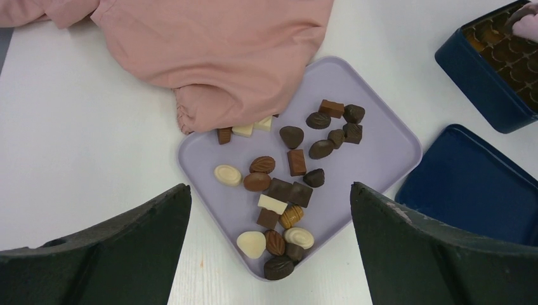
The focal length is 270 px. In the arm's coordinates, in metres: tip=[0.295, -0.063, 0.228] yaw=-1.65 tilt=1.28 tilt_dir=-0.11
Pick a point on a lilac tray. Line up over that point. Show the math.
Lilac tray: pixel (374, 162)
Spot straight below the gripper: (257, 231)
Offset right in the picture ≈ 0.169 m
Offset up in the picture ≈ 0.099 m
Picture right, in the arm's axes = (cos(yaw), sin(yaw)) = (cos(-1.65), sin(-1.65)) = (-0.079, -0.997)
Picture up, in the arm's axes = (-sin(yaw), cos(yaw)) = (0.997, -0.079)
Move = offset right · picture right + offset up · picture up = 0.169 · (-0.079, -0.997) + 0.099 · (0.997, -0.079) = (0.085, -0.176) m
Goal = tip + move = (0.295, -0.063) + (0.085, -0.176) = (0.380, -0.239) m
Distance to move = √(0.085² + (-0.176)²) = 0.195 m
Lined up before moving (within 0.02 m)? 0.195 ≥ 0.02, so no
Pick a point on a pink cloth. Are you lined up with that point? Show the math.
Pink cloth: pixel (223, 50)
Spot straight below the gripper: (257, 231)
Offset right in the picture ≈ -0.054 m
Offset up in the picture ≈ 0.240 m
Picture right, in the arm's axes = (cos(yaw), sin(yaw)) = (cos(-1.65), sin(-1.65)) = (-0.079, -0.997)
Picture up, in the arm's axes = (-sin(yaw), cos(yaw)) = (0.997, -0.079)
Move = offset right · picture right + offset up · picture up = -0.054 · (-0.079, -0.997) + 0.240 · (0.997, -0.079) = (0.244, 0.035) m
Goal = tip + move = (0.295, -0.063) + (0.244, 0.035) = (0.539, -0.028) m
Distance to move = √(0.244² + 0.035²) = 0.246 m
Lined up (within 0.02 m)? 0.246 ≥ 0.02, so no
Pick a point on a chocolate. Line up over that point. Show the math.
Chocolate: pixel (292, 135)
Spot straight below the gripper: (257, 231)
Offset right in the picture ≈ 0.045 m
Offset up in the picture ≈ 0.126 m
Picture right, in the arm's axes = (cos(yaw), sin(yaw)) = (cos(-1.65), sin(-1.65)) = (-0.079, -0.997)
Picture up, in the arm's axes = (-sin(yaw), cos(yaw)) = (0.997, -0.079)
Move = offset right · picture right + offset up · picture up = 0.045 · (-0.079, -0.997) + 0.126 · (0.997, -0.079) = (0.122, -0.055) m
Goal = tip + move = (0.295, -0.063) + (0.122, -0.055) = (0.417, -0.118) m
Distance to move = √(0.122² + (-0.055)²) = 0.134 m
Lined up before moving (within 0.02 m)? 0.134 ≥ 0.02, so no
